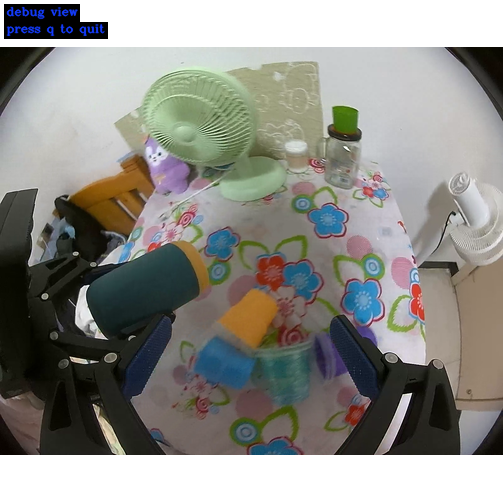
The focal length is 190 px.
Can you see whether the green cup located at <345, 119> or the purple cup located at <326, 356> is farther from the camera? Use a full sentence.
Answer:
In this photo, of the green cup located at <345, 119> and the purple cup located at <326, 356>, the more distant one is the green cup.
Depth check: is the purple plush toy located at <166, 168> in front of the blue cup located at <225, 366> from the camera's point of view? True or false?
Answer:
false
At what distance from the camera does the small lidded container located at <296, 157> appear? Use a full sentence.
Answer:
The camera sees the small lidded container located at <296, 157> at a depth of 0.407m.
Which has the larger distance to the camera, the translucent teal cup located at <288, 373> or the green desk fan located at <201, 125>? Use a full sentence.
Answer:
Measured from the camera, the farther of the translucent teal cup located at <288, 373> and the green desk fan located at <201, 125> is the green desk fan.
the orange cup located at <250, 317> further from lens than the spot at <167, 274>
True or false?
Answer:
true
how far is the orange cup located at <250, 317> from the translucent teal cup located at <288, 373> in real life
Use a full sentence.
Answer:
The translucent teal cup located at <288, 373> and the orange cup located at <250, 317> sit about 0.089m from each other.
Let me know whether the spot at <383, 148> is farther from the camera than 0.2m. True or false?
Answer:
true
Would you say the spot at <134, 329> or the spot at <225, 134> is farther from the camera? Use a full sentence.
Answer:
Comparing the spot at <134, 329> with the spot at <225, 134>, the object at greater depth is the spot at <225, 134>.
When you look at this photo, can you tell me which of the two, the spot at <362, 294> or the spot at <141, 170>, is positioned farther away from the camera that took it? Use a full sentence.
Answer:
In this photo, of the spot at <362, 294> and the spot at <141, 170>, the more distant one is the spot at <141, 170>.
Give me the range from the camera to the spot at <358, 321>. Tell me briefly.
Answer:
The depth of the spot at <358, 321> is 0.258m.
